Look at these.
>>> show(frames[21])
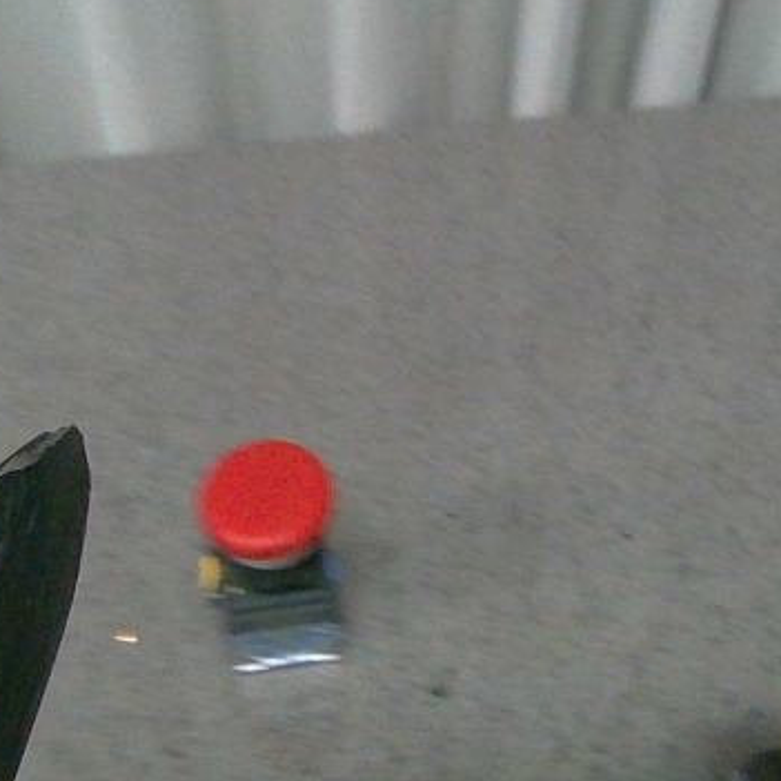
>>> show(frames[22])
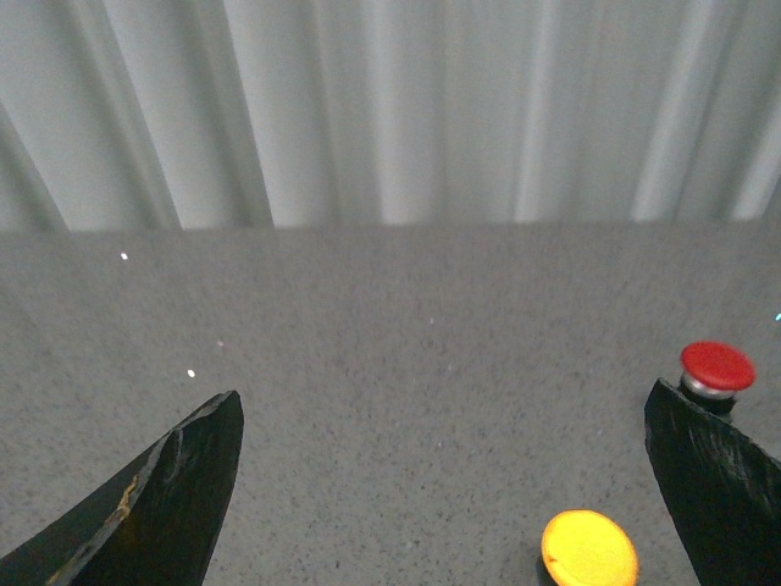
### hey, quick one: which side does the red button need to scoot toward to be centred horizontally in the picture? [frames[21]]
right

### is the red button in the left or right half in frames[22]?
right

